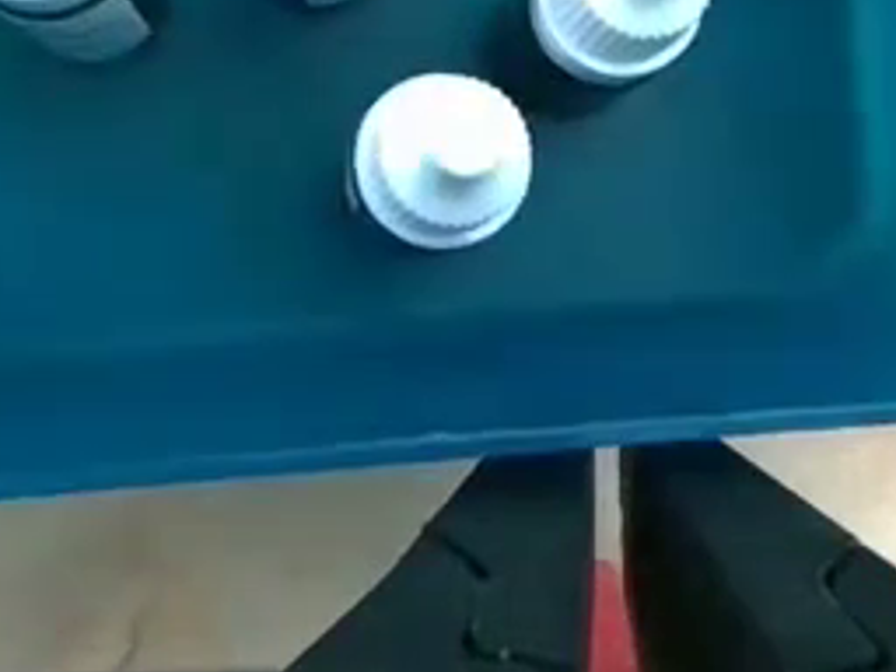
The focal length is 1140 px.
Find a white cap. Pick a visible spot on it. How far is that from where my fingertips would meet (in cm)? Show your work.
Where the fingertips would meet: at (619, 446), depth ≈ 11.0 cm
White cap: at (446, 155), depth ≈ 10.4 cm
Ahead = object depth - fingertip depth = 10.4 - 11.0 = -0.6 cm
Right of the fingertips ≈ -1.6 cm
Down from the fingertips ≈ -2.8 cm
Total distance = sqrt(ahead^2 + right^2 + down^2) = sqrt((-0.6)^2 + (-1.6)^2 + (-2.8)^2) = 3.3 cm
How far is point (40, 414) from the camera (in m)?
0.119
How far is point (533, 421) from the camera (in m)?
0.092
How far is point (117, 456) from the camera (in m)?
0.087
